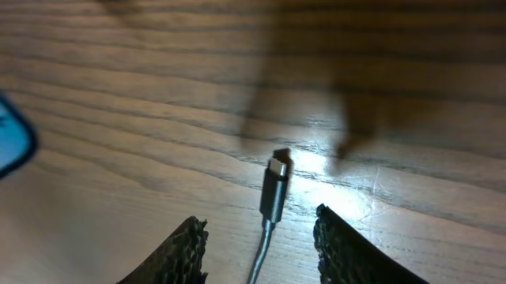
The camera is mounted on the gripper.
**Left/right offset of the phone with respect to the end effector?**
158 millimeters to the left

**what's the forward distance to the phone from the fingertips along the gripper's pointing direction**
85 millimeters

